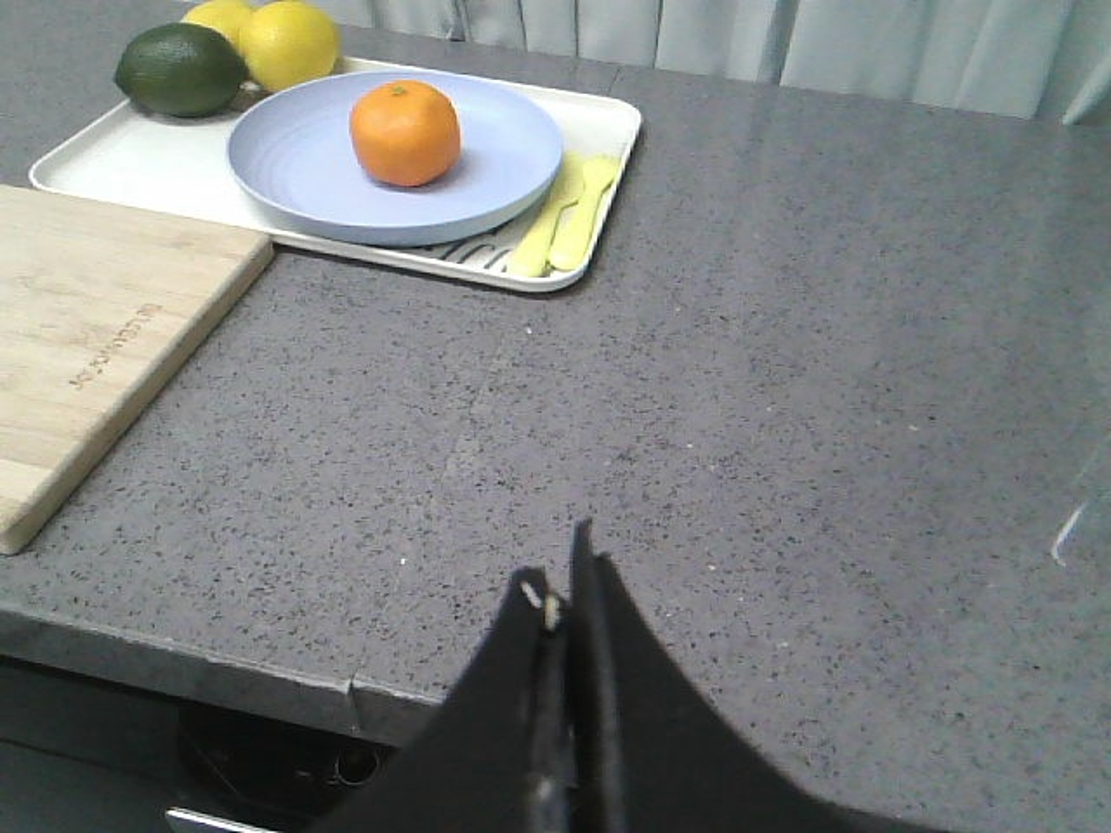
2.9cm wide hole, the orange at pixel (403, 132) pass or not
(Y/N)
N

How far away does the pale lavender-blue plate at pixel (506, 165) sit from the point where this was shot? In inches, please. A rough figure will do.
around 24in

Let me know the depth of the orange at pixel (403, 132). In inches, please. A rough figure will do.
around 22in

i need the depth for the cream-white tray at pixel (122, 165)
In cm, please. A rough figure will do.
around 60cm

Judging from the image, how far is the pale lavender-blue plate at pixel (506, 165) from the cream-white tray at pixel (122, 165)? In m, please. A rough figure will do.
around 0.27m

